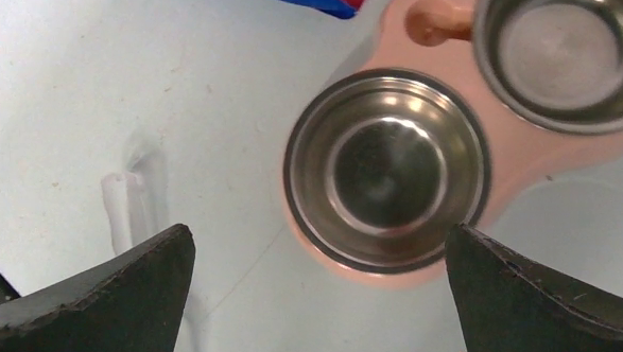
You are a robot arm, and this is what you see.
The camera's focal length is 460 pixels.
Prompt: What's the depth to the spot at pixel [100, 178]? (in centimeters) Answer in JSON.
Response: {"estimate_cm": 39.2}

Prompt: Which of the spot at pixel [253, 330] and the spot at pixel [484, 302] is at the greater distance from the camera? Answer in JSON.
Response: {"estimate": "spot at pixel [253, 330]"}

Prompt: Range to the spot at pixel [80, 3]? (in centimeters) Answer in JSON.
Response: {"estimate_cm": 41.4}

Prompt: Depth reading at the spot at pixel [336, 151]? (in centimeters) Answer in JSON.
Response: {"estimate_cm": 33.5}

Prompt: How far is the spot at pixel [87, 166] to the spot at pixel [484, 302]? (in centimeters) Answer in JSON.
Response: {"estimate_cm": 37.1}

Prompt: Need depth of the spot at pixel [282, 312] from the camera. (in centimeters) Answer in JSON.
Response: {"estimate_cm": 35.2}

